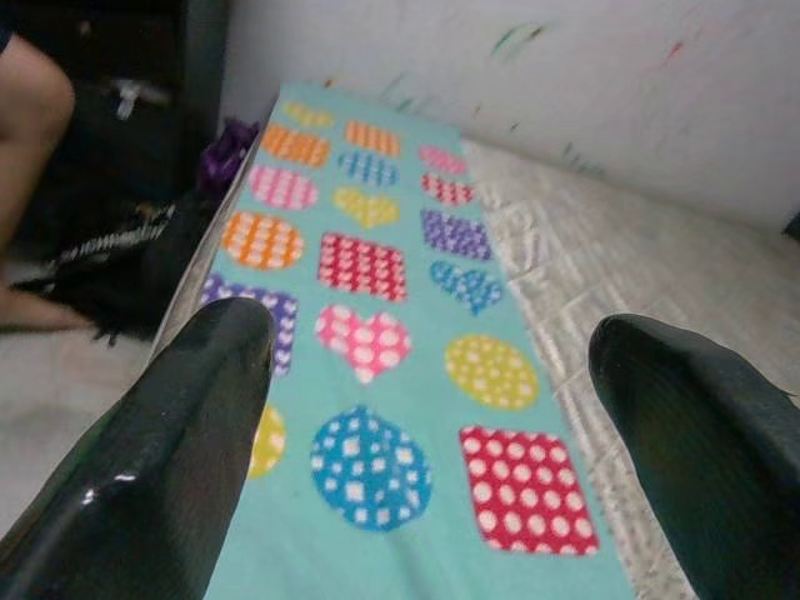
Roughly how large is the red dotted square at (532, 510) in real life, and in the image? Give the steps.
True span ≈ 14.0 cm
Edge pixels: (518, 432), (540, 553)
Span in pixels = √((540 - 518)² + (553 - 432)²) = 123 px
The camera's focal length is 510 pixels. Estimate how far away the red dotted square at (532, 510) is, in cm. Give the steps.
Distance = focal length × true span / span in pixels = 510 × 14.0 / 123 = 58.0 cm
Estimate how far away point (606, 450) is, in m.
0.635
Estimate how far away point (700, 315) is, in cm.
101.8
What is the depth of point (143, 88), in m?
0.976
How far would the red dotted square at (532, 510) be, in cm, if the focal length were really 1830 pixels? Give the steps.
Distance = focal length × true span / span in pixels = 1830 × 14.0 / 123 = 208.3 cm
